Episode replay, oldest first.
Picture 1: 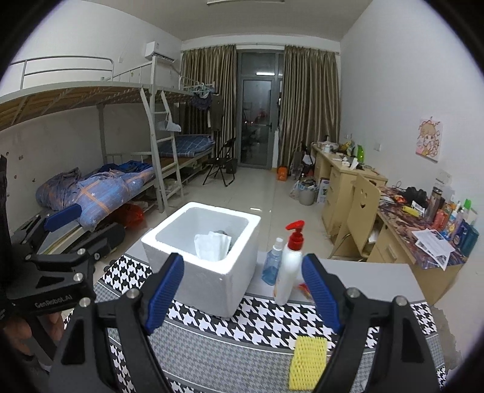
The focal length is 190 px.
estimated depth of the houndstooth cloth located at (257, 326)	1.0ft
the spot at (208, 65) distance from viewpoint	9.8ft
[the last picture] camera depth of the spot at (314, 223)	6.8ft
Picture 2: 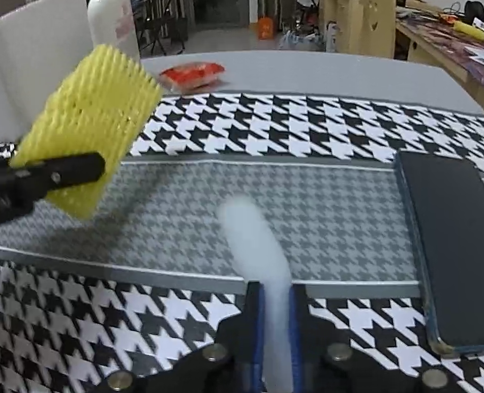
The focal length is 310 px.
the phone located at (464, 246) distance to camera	0.5ft
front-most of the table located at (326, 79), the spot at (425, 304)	the spot at (425, 304)
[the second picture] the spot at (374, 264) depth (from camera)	0.5ft
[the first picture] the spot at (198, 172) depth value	10.7ft
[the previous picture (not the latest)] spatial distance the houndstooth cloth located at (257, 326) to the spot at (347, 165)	6.0ft
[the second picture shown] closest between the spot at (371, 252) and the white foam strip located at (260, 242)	the white foam strip located at (260, 242)
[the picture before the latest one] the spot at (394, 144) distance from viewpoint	4.2ft
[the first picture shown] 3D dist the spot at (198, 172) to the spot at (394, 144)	9.9ft
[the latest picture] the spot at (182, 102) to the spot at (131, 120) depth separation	0.4ft
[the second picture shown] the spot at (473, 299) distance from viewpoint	0.4ft
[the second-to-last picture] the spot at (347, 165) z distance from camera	5.5ft
